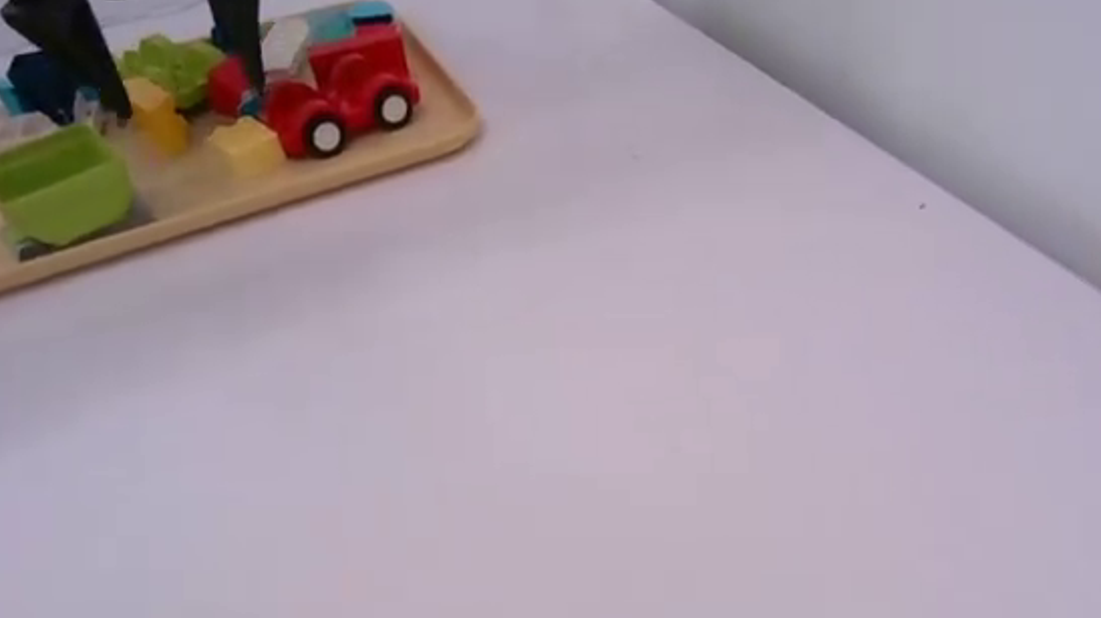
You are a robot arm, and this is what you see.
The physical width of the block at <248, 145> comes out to 34 millimeters.
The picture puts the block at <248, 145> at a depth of 478 millimeters.
